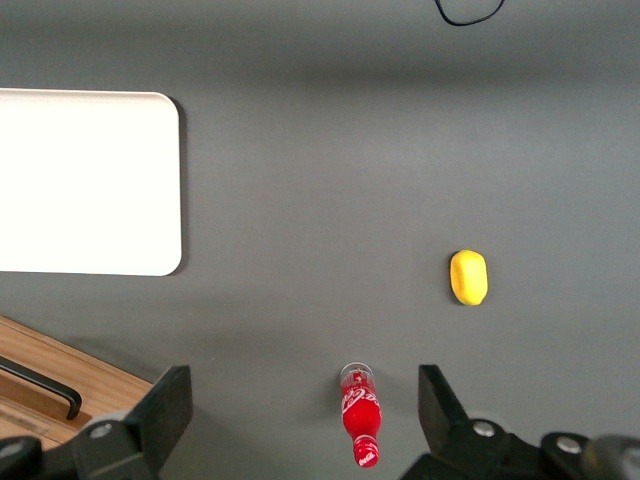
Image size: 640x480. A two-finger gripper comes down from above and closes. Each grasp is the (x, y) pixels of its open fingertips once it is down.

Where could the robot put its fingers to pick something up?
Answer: [[443, 278], [487, 273]]

